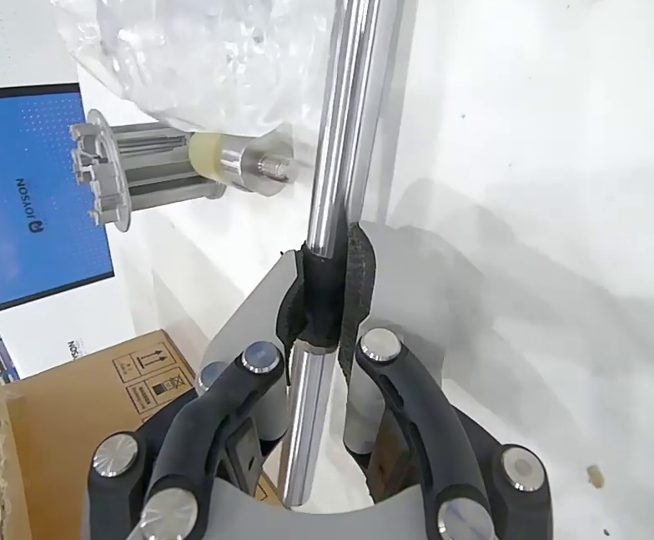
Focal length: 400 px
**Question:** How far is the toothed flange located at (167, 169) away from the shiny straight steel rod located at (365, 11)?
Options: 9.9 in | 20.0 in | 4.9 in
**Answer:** 4.9 in

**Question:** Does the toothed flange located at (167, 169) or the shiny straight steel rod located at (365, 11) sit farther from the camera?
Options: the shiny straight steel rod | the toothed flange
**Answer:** the toothed flange

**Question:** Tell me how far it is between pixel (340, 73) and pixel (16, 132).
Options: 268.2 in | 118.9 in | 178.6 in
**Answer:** 118.9 in

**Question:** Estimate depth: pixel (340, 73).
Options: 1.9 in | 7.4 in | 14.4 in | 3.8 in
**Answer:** 3.8 in

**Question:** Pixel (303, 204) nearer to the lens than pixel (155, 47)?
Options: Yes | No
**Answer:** No

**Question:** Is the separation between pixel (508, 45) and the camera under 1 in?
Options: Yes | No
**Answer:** No

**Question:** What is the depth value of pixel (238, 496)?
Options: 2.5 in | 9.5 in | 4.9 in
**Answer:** 2.5 in

